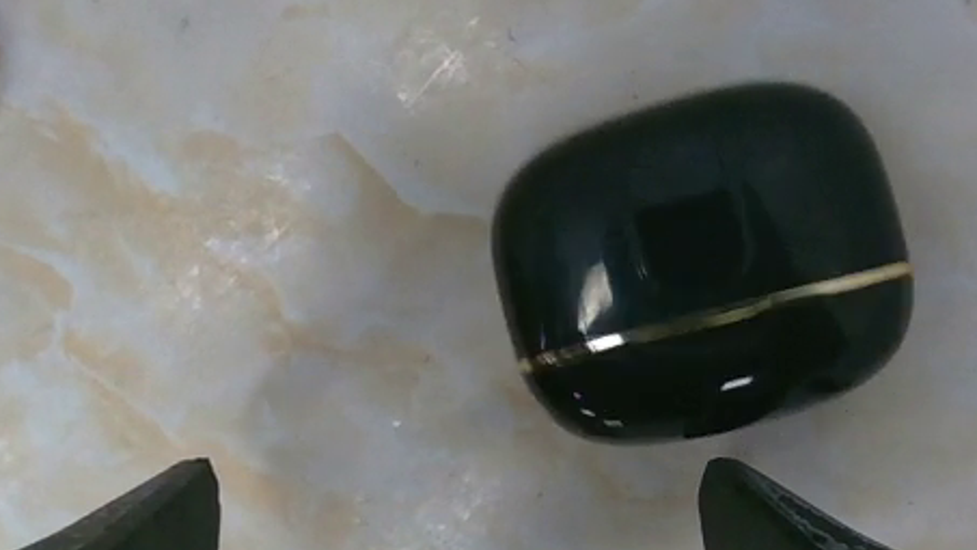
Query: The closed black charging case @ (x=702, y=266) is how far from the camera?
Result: 118mm.
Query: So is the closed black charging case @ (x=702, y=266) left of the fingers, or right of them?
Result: Right.
